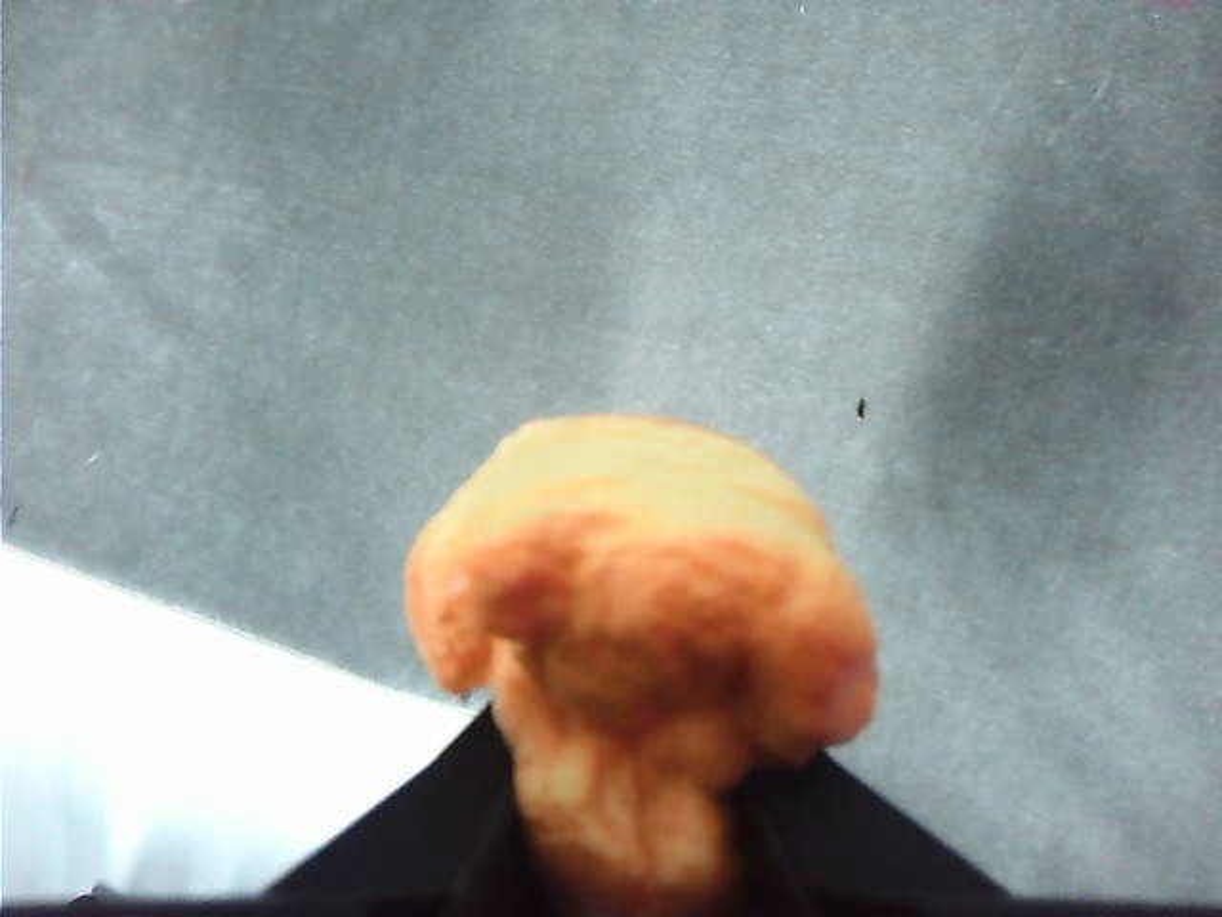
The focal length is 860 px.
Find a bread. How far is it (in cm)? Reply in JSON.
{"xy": [640, 612], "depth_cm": 7.8}
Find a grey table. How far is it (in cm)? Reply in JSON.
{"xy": [573, 230], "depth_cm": 28.0}
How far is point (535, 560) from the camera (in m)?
0.08
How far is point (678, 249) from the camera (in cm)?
26.9
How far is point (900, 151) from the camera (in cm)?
24.7
